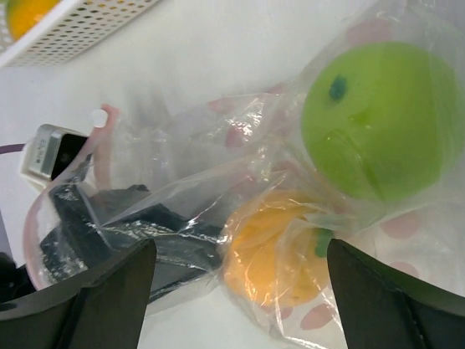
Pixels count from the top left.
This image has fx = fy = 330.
If the camera image is displayed rotated a half-turn, which side, right or left, would the orange fruit located at <271, 268> be on relative to the green apple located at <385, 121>?
right
Seen from the camera, is the motion right or left when the hand shifts sideways from where the green apple is to where the orange fruit located at <271, 268> is?
left
If the image were displayed upside down on a monitor, which of the green apple or the orange fruit located at <271, 268> would a viewer see further down the screen?
the green apple
